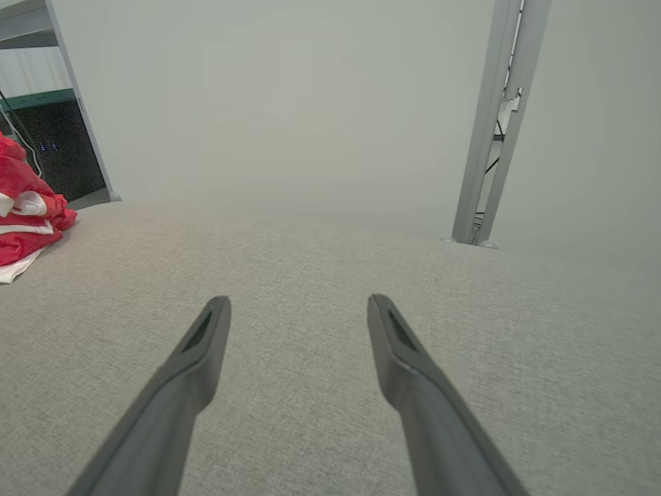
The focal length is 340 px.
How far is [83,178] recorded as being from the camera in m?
1.680

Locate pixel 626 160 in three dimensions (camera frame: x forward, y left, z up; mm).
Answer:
(551, -442, 130)

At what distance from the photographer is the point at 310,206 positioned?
766 mm

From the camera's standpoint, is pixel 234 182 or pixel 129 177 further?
pixel 129 177

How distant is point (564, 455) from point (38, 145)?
191.0cm

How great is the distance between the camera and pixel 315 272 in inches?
12.87

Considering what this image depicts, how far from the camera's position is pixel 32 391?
0.650ft

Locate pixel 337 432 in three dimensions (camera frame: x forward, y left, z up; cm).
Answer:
(18.1, -0.4, -10.1)

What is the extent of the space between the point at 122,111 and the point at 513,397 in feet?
3.291

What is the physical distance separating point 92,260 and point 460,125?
23.20 inches

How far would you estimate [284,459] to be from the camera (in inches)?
6.56

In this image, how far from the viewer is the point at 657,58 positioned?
0.491m

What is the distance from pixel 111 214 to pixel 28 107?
1.204 m

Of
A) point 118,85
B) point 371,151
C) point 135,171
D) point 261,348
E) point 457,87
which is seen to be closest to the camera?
point 261,348

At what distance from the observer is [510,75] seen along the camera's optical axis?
1.855ft

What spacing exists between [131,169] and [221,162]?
0.324m

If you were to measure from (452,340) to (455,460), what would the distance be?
19.5cm

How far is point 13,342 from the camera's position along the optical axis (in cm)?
23.8

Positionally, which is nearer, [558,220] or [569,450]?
[569,450]

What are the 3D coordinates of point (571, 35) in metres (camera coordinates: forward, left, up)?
(0.518, -0.336, 0.297)

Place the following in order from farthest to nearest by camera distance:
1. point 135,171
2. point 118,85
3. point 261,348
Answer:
point 135,171 → point 118,85 → point 261,348

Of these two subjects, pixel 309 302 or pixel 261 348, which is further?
pixel 309 302

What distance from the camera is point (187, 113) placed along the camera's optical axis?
77.7cm
